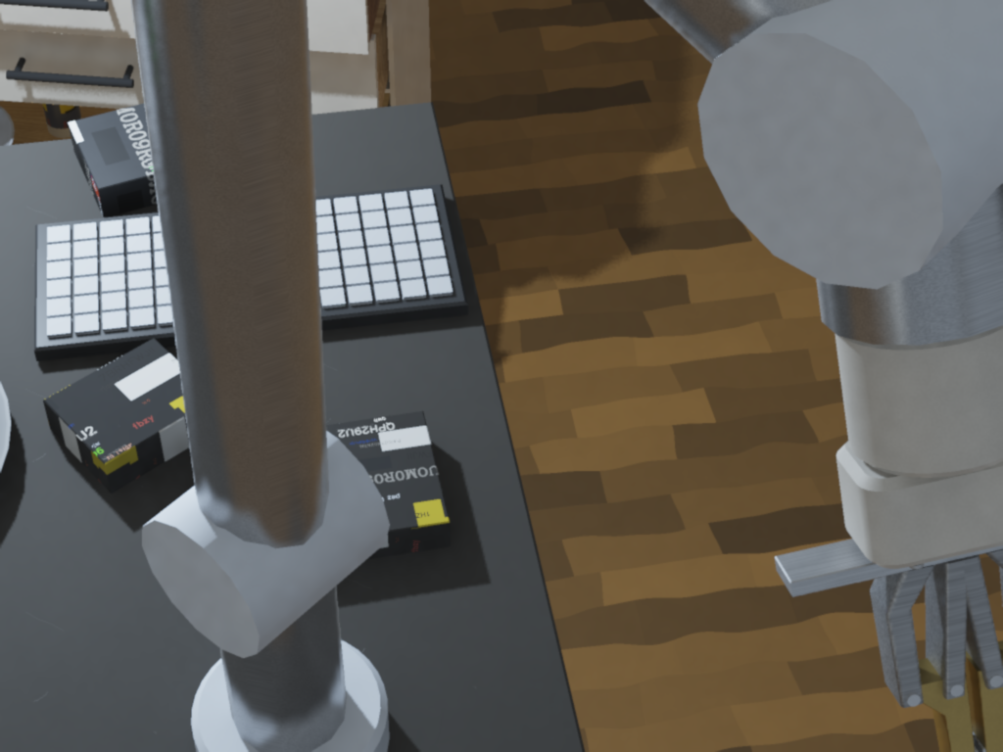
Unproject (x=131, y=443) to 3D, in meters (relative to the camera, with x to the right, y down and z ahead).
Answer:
(-0.238, 0.043, 1.207)

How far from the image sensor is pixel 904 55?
0.51 meters

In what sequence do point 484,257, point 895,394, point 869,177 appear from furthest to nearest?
point 484,257 → point 895,394 → point 869,177

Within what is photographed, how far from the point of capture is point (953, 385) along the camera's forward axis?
57.1 centimetres

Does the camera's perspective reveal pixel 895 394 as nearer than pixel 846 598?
Yes

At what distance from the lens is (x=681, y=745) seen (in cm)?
215.7

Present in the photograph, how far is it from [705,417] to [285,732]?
1.53 meters

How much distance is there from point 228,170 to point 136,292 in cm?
61.7

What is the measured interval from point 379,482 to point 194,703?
19.6 centimetres

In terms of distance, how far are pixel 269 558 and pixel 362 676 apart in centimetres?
19.8

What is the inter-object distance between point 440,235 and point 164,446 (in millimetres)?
268

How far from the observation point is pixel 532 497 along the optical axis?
2407mm

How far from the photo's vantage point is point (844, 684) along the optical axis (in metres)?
2.22

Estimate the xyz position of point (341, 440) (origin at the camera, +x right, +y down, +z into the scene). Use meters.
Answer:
(-0.104, 0.042, 1.217)

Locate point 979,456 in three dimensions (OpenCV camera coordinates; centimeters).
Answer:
(14.8, 2.5, 58.0)

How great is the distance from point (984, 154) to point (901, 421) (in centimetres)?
9.3

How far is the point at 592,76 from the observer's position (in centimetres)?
300.3

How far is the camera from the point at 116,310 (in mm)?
1312

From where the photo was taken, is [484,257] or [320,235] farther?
[484,257]

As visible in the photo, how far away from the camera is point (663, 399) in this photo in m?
2.53

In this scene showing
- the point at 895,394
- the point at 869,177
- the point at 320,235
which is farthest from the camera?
the point at 320,235

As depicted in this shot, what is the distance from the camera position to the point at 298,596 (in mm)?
921
